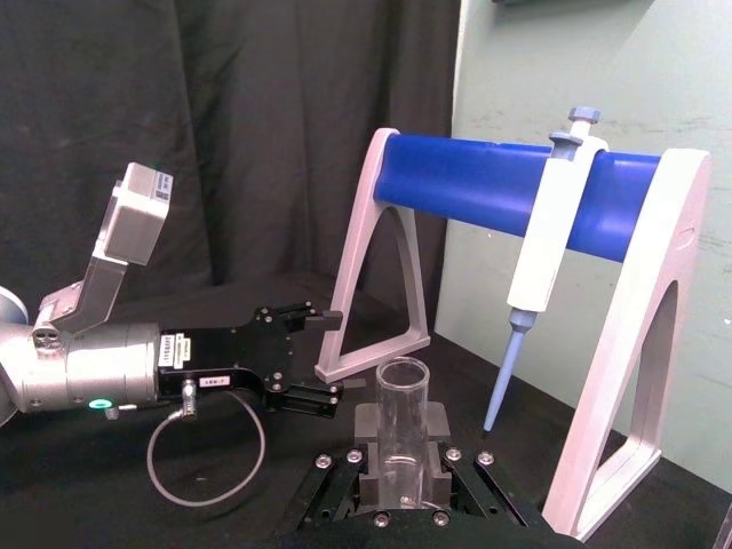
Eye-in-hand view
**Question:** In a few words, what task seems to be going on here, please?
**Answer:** Robotic lab work, probably liquid handling

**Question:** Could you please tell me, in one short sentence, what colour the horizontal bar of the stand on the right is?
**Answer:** The horizontal bar is blue.

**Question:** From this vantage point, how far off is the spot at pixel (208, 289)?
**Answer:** Around 30.5 inches.

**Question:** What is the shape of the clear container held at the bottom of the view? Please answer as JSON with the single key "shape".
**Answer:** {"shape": "cylindrical"}

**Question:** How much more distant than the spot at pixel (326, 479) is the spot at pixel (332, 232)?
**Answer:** Around 29.8 inches.

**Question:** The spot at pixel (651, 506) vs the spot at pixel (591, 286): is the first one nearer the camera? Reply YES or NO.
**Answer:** YES.

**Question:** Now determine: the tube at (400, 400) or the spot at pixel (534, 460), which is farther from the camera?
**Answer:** The spot at pixel (534, 460).

